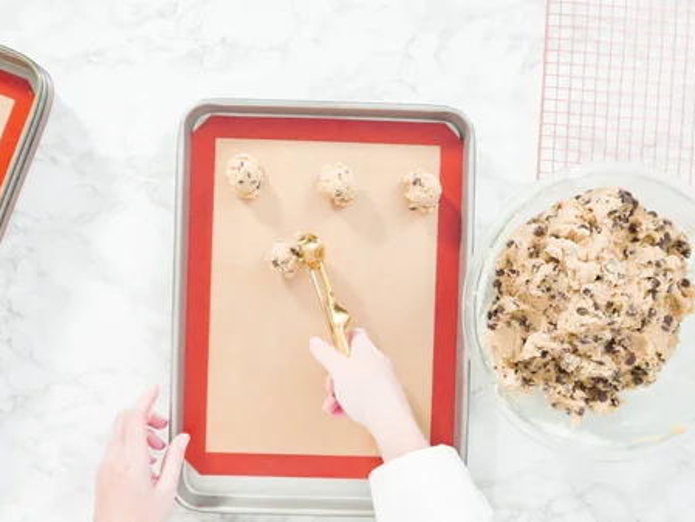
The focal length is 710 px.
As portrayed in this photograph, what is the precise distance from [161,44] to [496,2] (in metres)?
0.46

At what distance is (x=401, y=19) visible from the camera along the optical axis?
968mm

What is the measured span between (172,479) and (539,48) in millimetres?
737

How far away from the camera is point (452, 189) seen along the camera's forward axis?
3.01ft

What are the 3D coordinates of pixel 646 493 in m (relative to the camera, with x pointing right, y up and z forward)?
(0.41, -0.32, 0.98)

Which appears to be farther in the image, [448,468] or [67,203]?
[67,203]

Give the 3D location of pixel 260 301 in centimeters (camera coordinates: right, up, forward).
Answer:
(-11, -5, 91)

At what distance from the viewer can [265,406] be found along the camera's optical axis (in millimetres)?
924

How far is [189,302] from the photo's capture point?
912 mm

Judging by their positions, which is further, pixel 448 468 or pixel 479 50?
pixel 479 50

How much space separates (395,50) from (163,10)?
32 centimetres

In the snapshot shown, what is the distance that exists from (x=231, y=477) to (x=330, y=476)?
130 mm

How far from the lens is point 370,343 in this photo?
0.88 meters

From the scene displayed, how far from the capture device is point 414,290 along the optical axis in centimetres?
92

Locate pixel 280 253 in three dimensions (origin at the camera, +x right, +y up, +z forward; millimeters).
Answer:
(-82, 9, 871)

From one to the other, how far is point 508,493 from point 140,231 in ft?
2.01

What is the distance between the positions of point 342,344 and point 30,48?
587 millimetres

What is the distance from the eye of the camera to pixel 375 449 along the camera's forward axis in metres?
0.93

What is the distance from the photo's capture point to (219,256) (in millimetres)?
911

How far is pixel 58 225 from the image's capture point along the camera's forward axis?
0.97m
